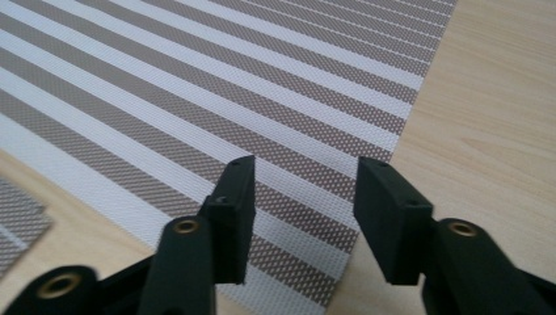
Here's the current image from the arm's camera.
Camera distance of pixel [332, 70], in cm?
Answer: 17.3 centimeters
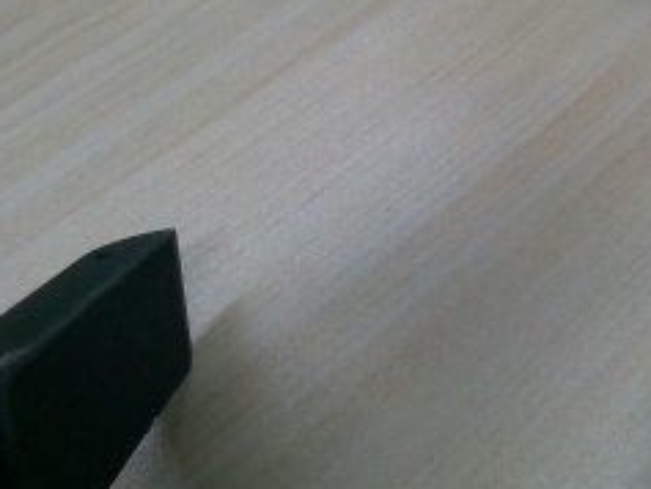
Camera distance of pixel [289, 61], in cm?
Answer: 12.9 centimeters
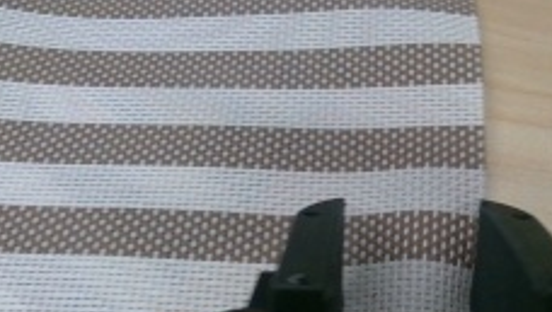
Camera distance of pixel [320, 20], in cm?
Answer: 16.4 centimeters
